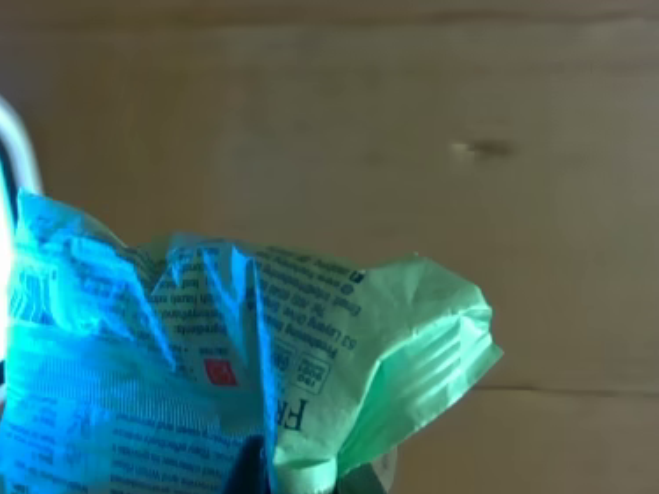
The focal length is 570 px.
From where the camera stands, is the point at 651,159 or the point at 324,415 closer? Format: JSON
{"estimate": "point at 324,415"}
Report the depth difference of the point at 352,141 with respect to the point at 333,445. Answer in centimeters. Round it. Format: JSON
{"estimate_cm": 14}
Please report the distance between the lens and the point at 487,101. Answer in centimeters. Round it. Format: JSON
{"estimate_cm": 21}
please estimate depth for the point at 572,336
Answer in centimeters. Round it. Format: JSON
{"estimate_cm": 23}
What's the length of the vector from the point at 333,445 to the point at 522,459? Answer in centimeters. Round it. Format: JSON
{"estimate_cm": 20}
how far away is the point at 522,459 from the camera in this shot
Answer in centimeters. Round it. Format: JSON
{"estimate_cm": 25}
